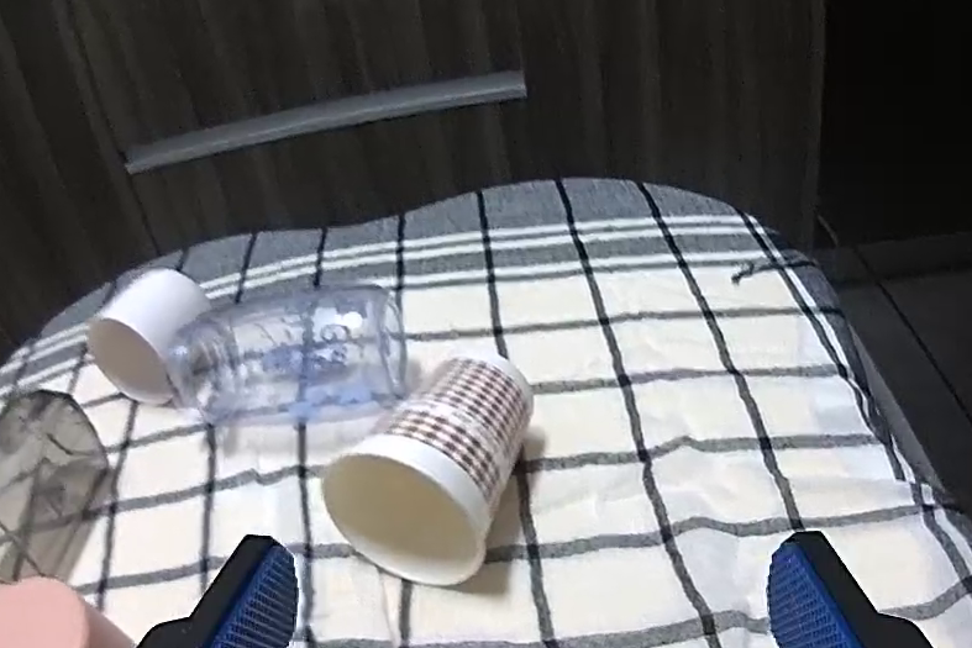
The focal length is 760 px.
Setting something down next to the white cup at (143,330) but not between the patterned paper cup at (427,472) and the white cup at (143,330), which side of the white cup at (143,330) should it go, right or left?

left

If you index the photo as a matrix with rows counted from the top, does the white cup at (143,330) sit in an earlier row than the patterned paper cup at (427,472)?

yes

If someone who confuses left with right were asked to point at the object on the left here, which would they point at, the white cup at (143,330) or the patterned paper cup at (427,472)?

the patterned paper cup

